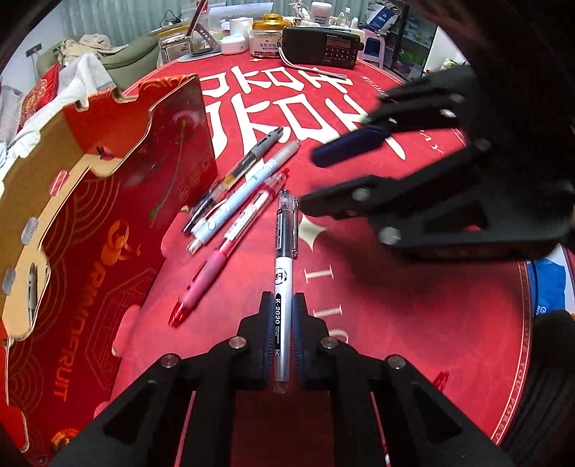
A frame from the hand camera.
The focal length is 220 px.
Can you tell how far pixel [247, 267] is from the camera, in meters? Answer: 0.138
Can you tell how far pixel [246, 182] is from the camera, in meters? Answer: 0.159
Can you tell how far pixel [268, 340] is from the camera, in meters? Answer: 0.086
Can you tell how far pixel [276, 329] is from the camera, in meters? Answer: 0.116
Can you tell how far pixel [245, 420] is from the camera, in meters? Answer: 0.095
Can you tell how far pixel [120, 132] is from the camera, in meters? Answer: 0.149
